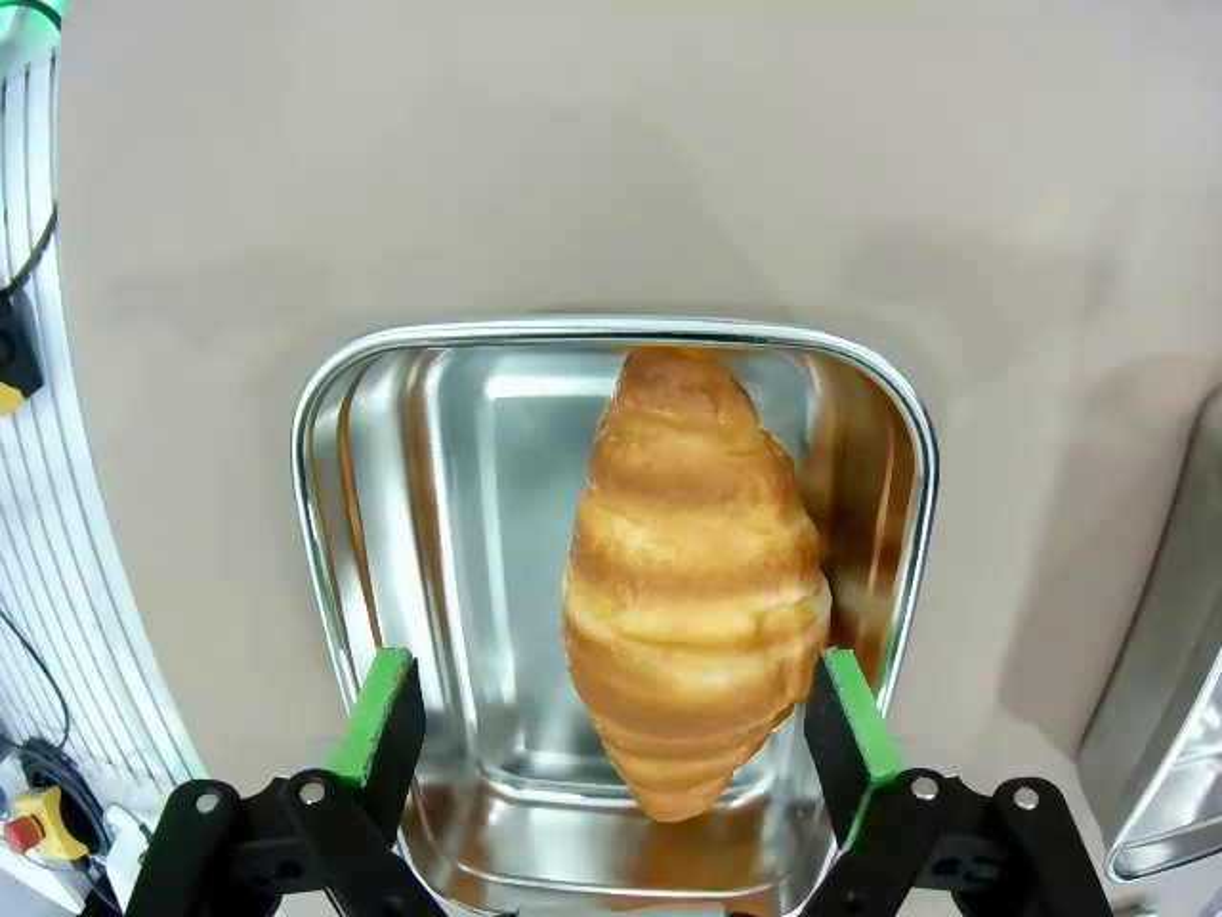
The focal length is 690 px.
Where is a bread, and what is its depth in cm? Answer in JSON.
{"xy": [690, 574], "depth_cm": 14.9}
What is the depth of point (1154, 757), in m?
0.156
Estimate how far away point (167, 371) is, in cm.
18.7
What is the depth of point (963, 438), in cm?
17.3
